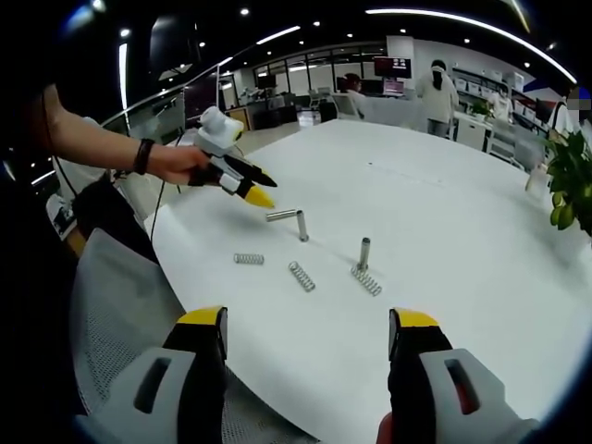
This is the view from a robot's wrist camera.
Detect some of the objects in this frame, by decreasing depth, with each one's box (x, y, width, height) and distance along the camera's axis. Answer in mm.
1. white office chair: [308, 89, 13, 21], 4771 mm
2. computer monitor: [257, 75, 20, 14], 3920 mm
3. computer monitor: [383, 78, 21, 18], 2508 mm
4. white office chair: [332, 93, 29, 27], 2096 mm
5. metal cylinder: [265, 209, 33, 13], 398 mm
6. metal cylinder: [296, 210, 13, 32], 330 mm
7. metal spring: [234, 253, 31, 12], 321 mm
8. metal spring: [289, 261, 26, 31], 281 mm
9. metal cylinder: [357, 238, 14, 33], 266 mm
10. metal spring: [351, 265, 31, 31], 244 mm
11. black wristband: [133, 139, 21, 36], 243 mm

